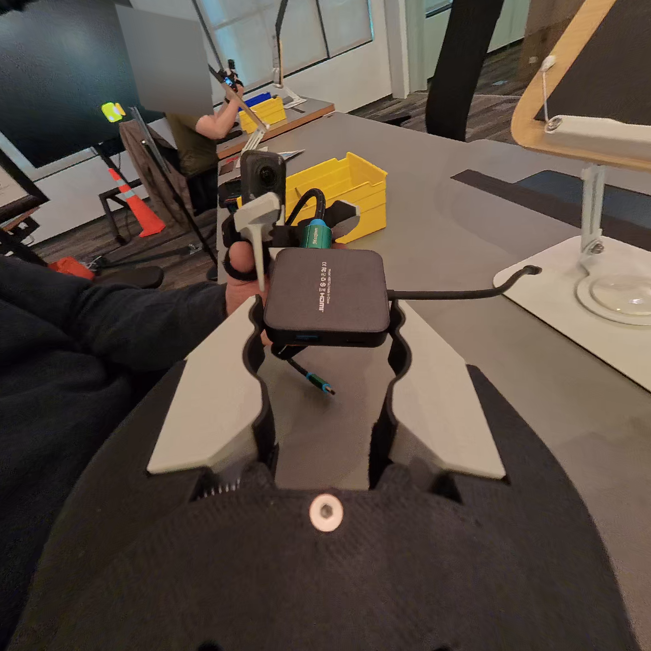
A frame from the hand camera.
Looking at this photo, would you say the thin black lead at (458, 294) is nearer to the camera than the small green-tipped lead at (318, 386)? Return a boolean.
true
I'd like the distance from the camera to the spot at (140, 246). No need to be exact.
Estimated at 310 cm.
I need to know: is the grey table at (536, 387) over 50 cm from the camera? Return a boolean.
false
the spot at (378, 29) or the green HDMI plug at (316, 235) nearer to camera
That would be the green HDMI plug at (316, 235).
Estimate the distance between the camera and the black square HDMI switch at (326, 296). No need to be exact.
The depth is 14 cm.
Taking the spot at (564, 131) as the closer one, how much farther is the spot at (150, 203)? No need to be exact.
Just about 380 cm.
